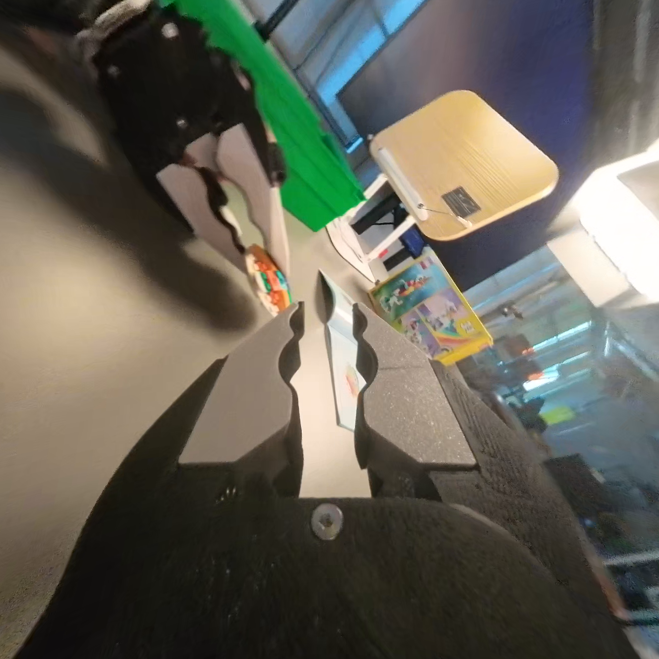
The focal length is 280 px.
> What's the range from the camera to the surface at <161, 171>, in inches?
Looks like 7.2 in.
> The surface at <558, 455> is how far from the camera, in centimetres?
Roughly 446.7 cm from the viewpoint.
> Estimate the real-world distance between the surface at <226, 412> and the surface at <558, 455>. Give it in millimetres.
Straight line: 6098 mm.
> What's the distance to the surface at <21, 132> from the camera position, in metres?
It's about 0.153 m away.
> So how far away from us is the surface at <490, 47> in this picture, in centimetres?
114.5 cm.
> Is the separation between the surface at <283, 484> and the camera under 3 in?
No
